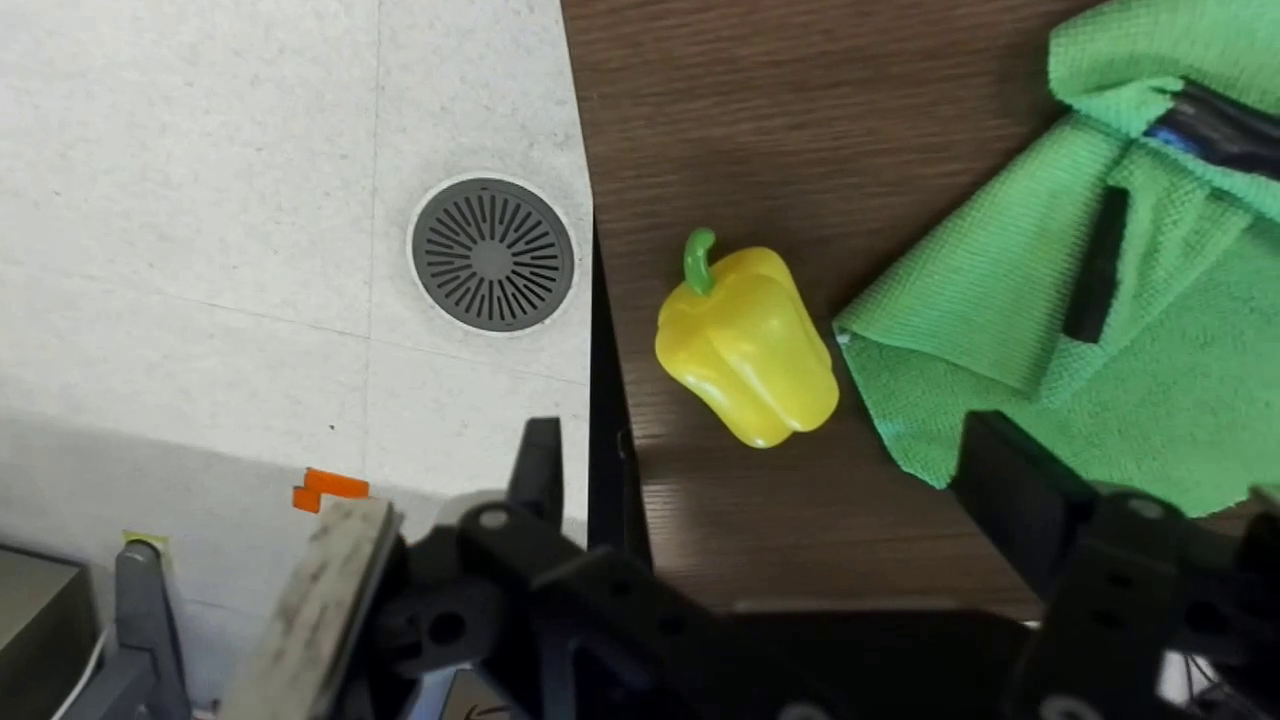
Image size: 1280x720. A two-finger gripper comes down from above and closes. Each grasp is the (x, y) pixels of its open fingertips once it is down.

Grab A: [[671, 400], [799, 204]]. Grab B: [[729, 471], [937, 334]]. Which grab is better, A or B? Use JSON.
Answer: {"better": "A", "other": "slips"}

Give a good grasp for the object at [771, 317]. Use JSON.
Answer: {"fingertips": [[683, 415], [812, 209]]}

